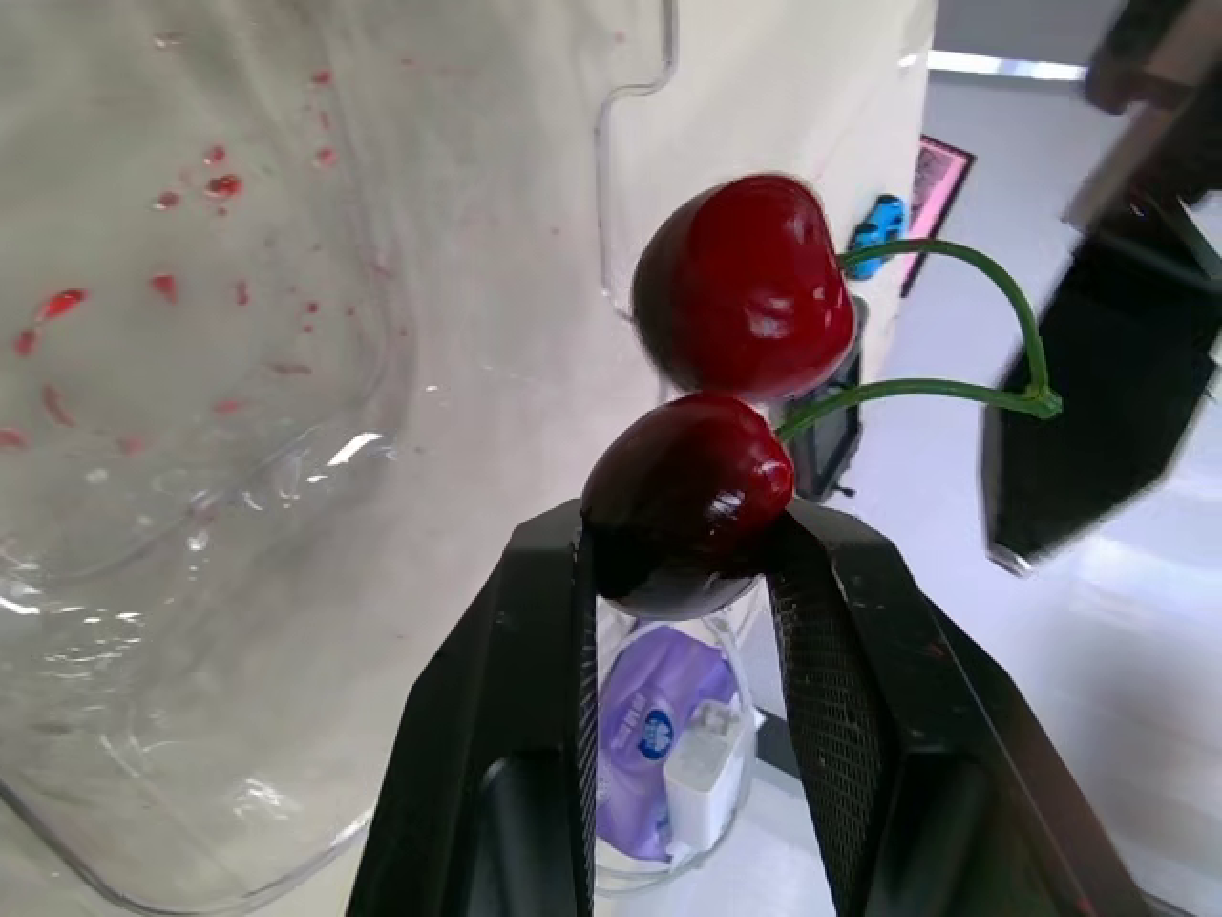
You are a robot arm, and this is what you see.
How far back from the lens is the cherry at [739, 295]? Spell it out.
Four inches
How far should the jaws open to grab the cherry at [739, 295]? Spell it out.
One inch
